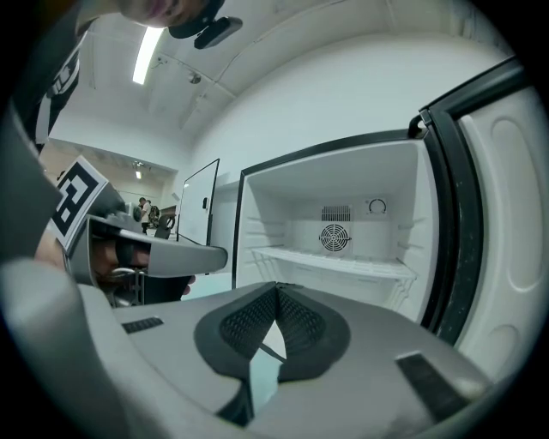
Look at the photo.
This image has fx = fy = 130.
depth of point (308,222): 0.420m
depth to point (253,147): 1.061m
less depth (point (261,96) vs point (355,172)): Point (355,172)
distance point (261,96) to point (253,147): 0.820m
